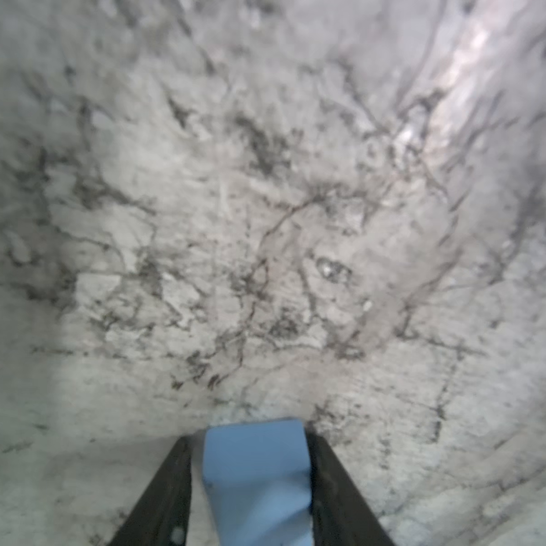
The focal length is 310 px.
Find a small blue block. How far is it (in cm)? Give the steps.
Location: (255, 457)
Endpoints: (204, 485), (310, 482)
Apparent size = sqrt((310 - 204)**2 + (485 - 482)**2) = 106 px
Real size ~ 2.7 cm
Depth = focal length * real size / apparent size = 310 * 2.7 / 106 = 7.9 cm
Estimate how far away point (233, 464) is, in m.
0.08
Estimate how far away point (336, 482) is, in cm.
7.0
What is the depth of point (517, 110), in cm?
5.5
